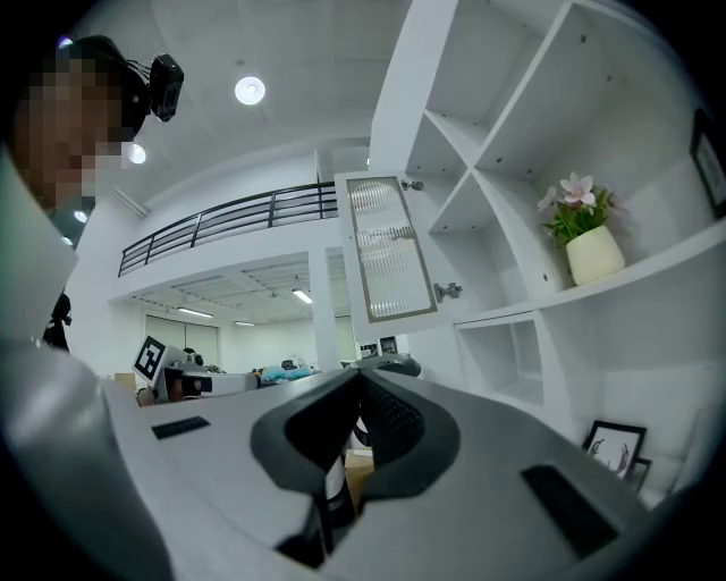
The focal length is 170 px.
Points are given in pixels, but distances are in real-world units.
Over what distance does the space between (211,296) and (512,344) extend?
4.75m

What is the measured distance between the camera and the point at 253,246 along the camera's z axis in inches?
81.63

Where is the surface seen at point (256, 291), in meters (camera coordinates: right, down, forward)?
(-2.192, 0.094, 3.185)

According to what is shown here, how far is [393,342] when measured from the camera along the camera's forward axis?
6.29 metres

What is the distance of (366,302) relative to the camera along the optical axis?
0.49 m

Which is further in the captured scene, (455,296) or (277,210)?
(277,210)

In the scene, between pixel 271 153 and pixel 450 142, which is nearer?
pixel 450 142

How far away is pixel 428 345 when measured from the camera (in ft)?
4.19

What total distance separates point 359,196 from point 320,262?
4.908ft

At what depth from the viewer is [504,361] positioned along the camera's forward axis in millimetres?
448

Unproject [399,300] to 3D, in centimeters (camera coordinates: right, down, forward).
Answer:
(10.6, 4.0, 49.9)

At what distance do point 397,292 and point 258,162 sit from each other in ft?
13.51

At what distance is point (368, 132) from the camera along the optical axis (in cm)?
260.3

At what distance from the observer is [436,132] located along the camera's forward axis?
18.30 inches

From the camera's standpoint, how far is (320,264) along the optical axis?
78.80 inches

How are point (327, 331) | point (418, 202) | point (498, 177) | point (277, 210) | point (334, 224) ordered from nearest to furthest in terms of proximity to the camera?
point (498, 177) < point (418, 202) < point (327, 331) < point (334, 224) < point (277, 210)

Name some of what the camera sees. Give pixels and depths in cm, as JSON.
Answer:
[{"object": "door", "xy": [390, 250], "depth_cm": 54.4}]

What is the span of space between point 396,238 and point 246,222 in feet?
9.49
